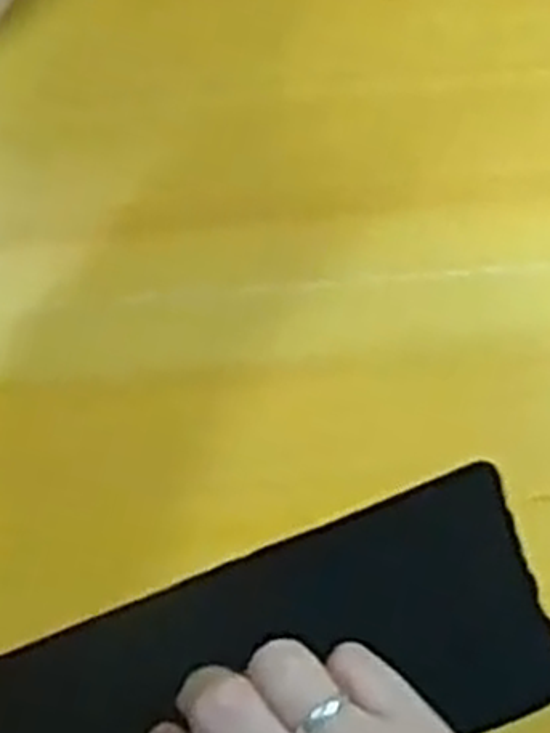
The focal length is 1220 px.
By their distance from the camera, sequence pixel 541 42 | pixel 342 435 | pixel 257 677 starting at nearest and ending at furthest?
pixel 257 677 → pixel 342 435 → pixel 541 42

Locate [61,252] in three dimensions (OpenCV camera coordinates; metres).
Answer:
(-0.075, -0.040, 0.428)

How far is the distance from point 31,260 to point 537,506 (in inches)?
7.63

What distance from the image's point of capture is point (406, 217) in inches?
17.76

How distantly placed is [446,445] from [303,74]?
15.0 centimetres

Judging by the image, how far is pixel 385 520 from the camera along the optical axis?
406 mm

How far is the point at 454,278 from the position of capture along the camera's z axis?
0.444 m

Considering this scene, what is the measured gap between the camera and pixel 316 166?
17.84 inches

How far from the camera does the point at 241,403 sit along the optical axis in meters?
0.424

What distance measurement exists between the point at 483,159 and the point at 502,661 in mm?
182

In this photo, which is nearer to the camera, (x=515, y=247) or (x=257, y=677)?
(x=257, y=677)

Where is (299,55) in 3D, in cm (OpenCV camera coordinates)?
(0.9, -11.6, 46.6)

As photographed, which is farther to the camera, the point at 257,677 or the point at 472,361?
the point at 472,361

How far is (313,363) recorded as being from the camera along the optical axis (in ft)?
1.416

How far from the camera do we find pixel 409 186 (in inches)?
17.89

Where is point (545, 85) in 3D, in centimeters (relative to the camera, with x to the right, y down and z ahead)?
(10.1, -10.4, 46.9)

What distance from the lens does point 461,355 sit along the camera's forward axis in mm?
434

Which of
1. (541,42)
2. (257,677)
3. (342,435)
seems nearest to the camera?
(257,677)

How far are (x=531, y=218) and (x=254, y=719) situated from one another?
0.213 m

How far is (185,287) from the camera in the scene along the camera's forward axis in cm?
43.4

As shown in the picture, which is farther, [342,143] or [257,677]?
[342,143]

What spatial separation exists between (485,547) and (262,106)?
18.0 centimetres

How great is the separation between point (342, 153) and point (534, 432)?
4.86 inches
